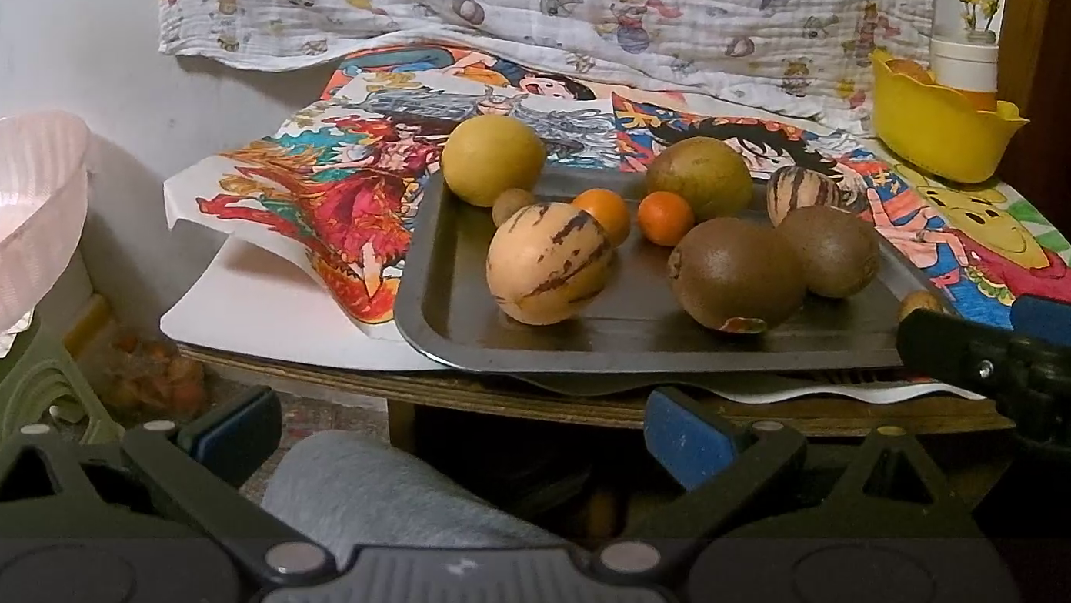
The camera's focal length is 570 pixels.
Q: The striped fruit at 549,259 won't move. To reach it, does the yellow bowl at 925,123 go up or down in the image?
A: down
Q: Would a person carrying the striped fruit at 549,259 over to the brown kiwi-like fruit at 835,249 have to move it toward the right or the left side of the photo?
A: right
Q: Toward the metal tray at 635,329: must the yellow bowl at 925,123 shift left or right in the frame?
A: left
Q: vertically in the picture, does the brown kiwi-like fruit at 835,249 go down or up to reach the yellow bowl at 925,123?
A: up
